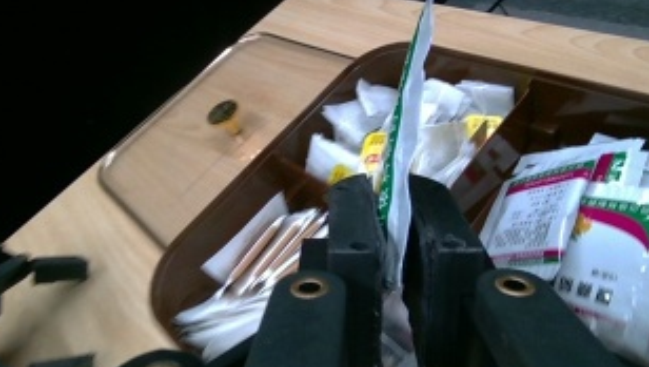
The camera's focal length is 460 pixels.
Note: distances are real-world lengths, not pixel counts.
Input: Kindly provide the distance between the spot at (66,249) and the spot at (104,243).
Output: Approx. 1.8 inches.
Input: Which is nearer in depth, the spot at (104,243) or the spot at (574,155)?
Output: The spot at (574,155).
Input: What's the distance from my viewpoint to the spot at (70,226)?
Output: Approx. 18.1 inches.
